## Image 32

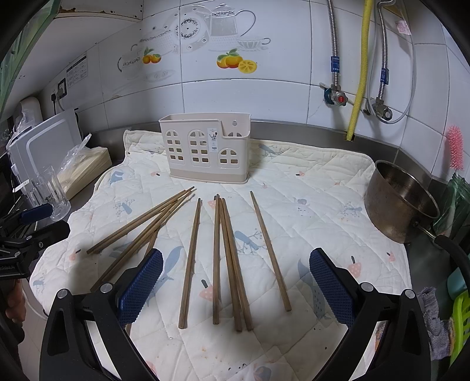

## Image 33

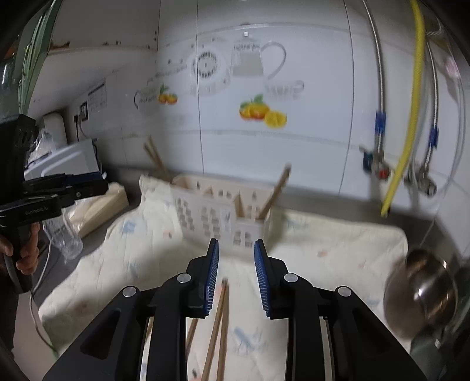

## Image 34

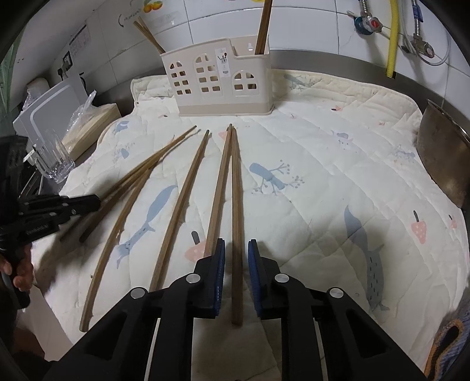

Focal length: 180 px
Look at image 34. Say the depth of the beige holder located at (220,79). 24.7 centimetres
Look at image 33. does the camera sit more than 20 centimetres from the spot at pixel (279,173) Yes
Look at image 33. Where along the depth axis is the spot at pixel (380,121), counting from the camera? 21.7 centimetres
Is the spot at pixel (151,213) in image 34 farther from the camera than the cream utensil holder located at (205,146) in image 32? No
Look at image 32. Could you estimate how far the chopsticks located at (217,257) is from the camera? 24.1 centimetres
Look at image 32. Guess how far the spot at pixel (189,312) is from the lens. 17.8 centimetres
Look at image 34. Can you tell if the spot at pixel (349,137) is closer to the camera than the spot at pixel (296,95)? Yes
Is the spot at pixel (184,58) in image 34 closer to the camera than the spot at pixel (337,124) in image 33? Yes
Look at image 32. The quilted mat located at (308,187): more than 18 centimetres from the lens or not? Yes
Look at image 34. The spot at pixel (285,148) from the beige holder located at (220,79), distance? 16.3 centimetres
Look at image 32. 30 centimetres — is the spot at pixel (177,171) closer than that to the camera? No
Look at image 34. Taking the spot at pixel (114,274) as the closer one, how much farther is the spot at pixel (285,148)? 8.2 centimetres
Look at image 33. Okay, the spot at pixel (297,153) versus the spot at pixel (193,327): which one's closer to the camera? The spot at pixel (193,327)
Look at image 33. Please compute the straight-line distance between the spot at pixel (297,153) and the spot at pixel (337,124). 10.5 centimetres
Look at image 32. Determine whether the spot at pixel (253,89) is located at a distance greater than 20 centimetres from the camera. Yes
